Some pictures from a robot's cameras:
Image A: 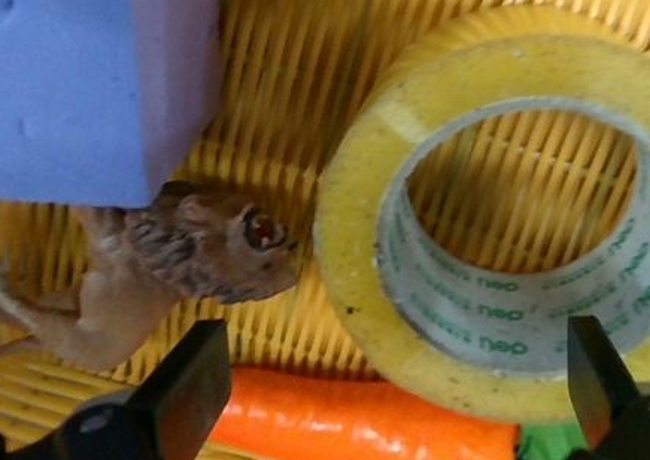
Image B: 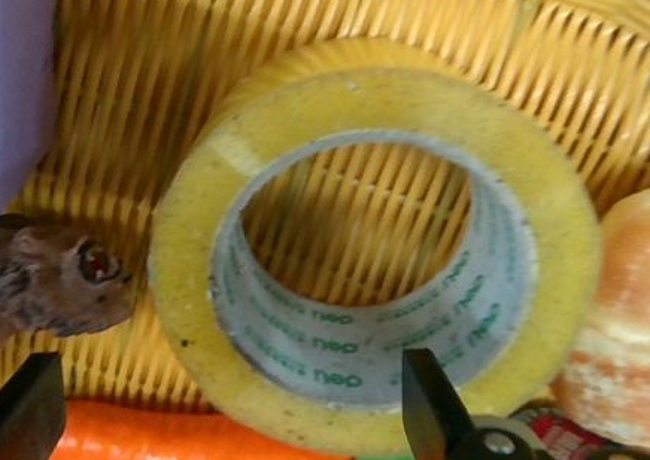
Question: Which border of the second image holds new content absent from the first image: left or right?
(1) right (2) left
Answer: 1

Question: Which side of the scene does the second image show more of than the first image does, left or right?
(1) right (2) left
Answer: 1

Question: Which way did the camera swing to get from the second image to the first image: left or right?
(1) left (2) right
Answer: 1

